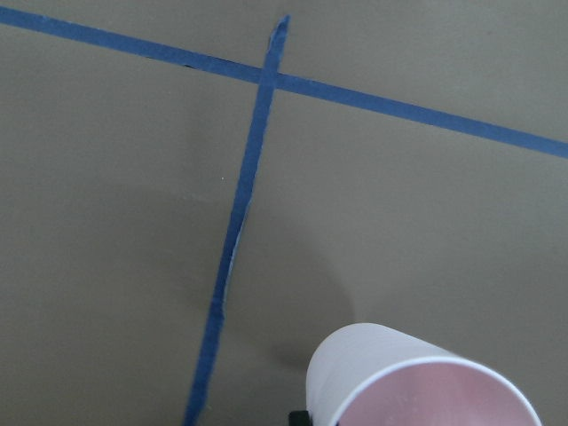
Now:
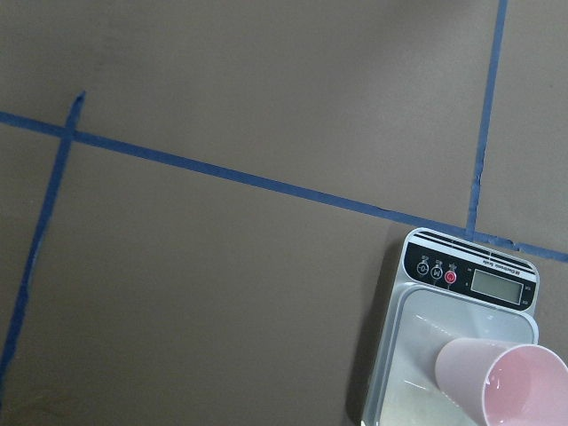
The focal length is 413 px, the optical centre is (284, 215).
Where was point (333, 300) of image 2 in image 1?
out of view
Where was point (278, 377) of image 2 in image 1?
out of view
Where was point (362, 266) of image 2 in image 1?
out of view
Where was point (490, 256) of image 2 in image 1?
out of view
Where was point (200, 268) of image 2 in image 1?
[458, 274]
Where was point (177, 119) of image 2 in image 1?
[418, 55]
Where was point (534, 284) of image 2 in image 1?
out of view
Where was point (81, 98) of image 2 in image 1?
[284, 25]
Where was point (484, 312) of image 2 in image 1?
out of view
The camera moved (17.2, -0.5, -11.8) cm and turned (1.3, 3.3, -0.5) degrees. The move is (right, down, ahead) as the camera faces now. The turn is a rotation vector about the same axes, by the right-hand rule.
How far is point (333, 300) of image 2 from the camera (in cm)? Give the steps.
In image 1: out of view, so can't triangulate
Depth: about 39.8 cm
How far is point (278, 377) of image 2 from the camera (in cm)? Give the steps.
In image 1: out of view, so can't triangulate
Depth: about 38.4 cm
